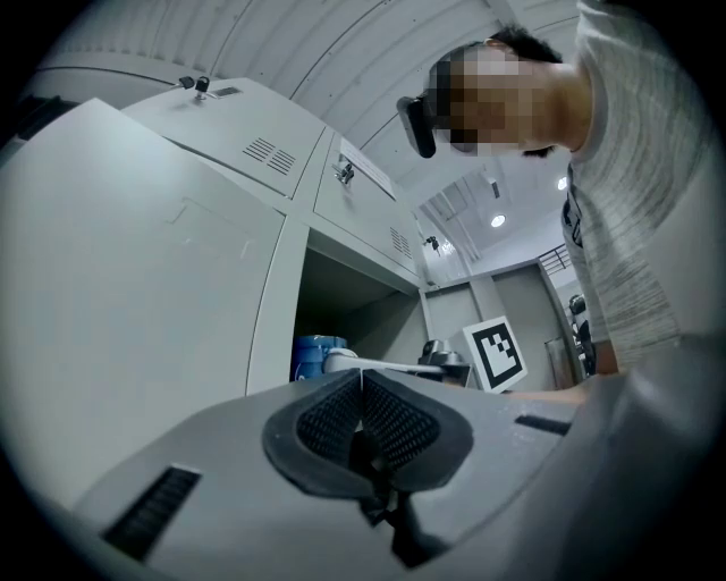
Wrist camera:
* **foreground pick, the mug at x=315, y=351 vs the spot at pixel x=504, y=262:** the mug at x=315, y=351
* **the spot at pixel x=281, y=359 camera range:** 11.5 centimetres
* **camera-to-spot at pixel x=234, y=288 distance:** 10.6 centimetres
